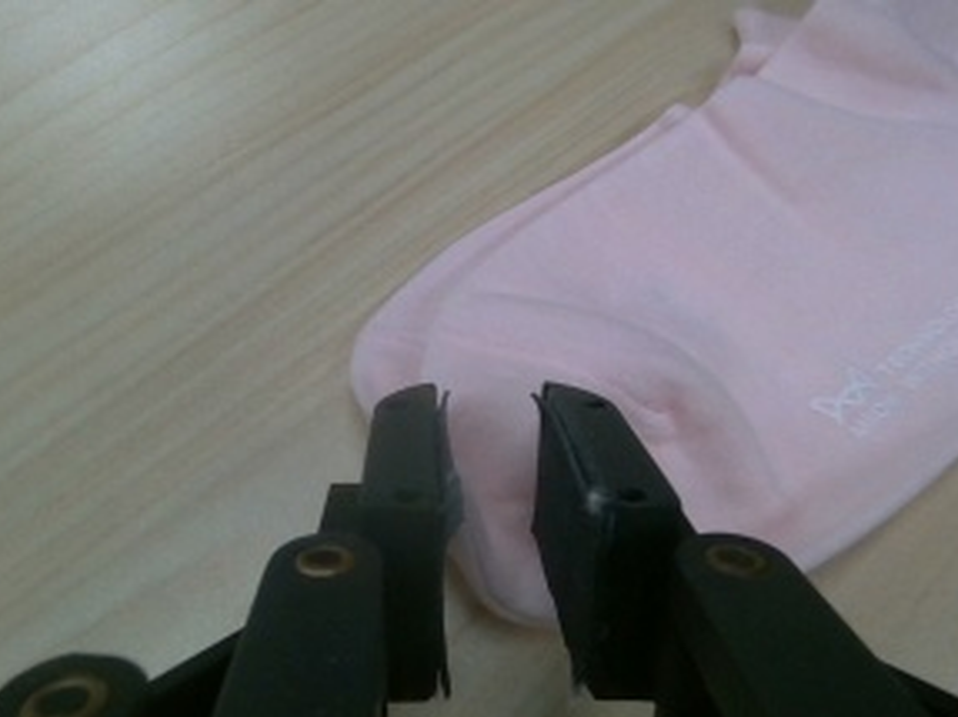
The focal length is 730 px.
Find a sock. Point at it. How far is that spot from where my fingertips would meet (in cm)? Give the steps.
Where the fingertips would meet: at (482, 448), depth: about 11.4 cm
Sock: at (816, 275), depth: about 13.6 cm
Ahead = object depth - fingertip depth = 13.6 - 11.4 = 2.2 cm
Right of the fingertips: about 6.5 cm
Down from the fingertips: about -3.1 cm
Total distance = sqrt(ahead^2 + right^2 + down^2) = sqrt(2.2^2 + 6.5^2 + (-3.1)^2) = 7.5 cm
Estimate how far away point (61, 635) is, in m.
0.114
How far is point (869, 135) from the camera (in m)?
0.160
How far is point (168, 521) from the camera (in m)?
0.122
